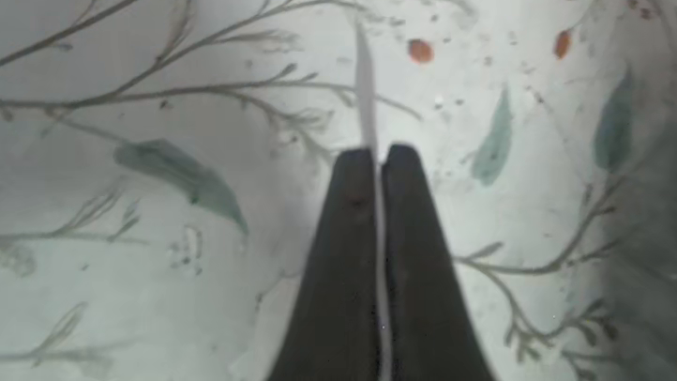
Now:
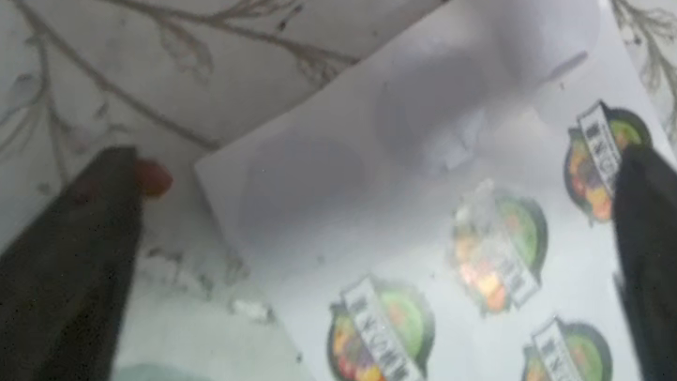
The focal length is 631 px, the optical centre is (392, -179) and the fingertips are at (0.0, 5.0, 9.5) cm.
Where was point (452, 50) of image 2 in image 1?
[134, 197]
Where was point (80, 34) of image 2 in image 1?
out of view
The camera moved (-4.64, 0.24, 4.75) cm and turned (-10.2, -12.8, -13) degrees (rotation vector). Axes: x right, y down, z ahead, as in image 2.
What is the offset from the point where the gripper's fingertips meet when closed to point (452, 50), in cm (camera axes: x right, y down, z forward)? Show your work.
In image 1: (134, 197)
Lens distortion: small
Corrected for the turn = (134, 197) rotated by (10.2, 12.8, 13) degrees = (245, -3)
Parallax in x = 245 - 452 = -207 px
Pixels from centre = 245 - 392 = -147 px
Depth = (focal length * move right - pixels from centre * move ahead) / parallax = (631 * (-4.64) - (-147) * 4.75) / (-207) = (-2927.84 - (-698.25)) / (-207) = -2229.59 / (-207) = 10.8 cm
Right of the camera ≈ 1.0 cm
Down from the camera ≈ 3.7 cm
From the fingertips = (right, down, depth) - fingertips = (1.0, 3.7, 10.8) - (0.0, 5.0, 9.5) = (1.0, -1.3, 1.3) cm
Would the fingertips close on that exact spot? no
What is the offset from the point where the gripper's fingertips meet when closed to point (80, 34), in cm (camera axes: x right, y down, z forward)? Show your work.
In image 1: out of view, so can't triangulate
Depth ≈ 9.6 cm
Right of the camera ≈ -4.7 cm
Down from the camera ≈ 3.0 cm
From the fingertips = (right, down, depth) - fingertips = (-4.7, 3.0, 9.6) - (0.0, 5.0, 9.5) = (-4.7, -2.0, 0.1) cm
Would the fingertips close on that exact spot? no
